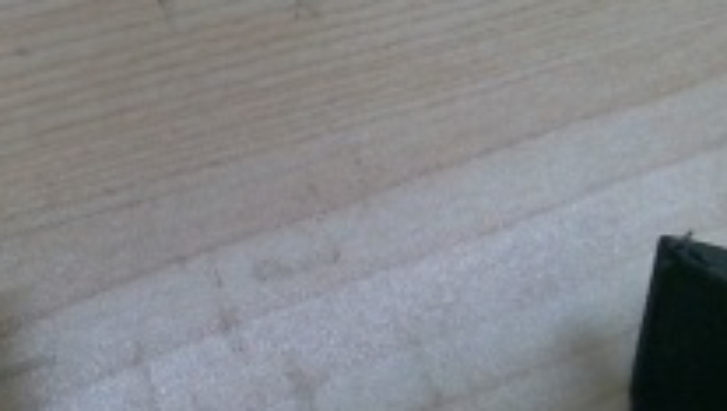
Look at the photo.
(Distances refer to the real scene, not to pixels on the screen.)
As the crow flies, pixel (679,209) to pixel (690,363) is 0.04 m.
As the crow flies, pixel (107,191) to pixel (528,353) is 0.06 m.
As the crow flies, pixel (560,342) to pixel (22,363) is 0.07 m.
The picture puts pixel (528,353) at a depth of 0.11 m.
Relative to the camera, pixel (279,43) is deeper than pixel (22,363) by 0.03 m.
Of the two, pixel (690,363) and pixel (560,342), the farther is pixel (560,342).
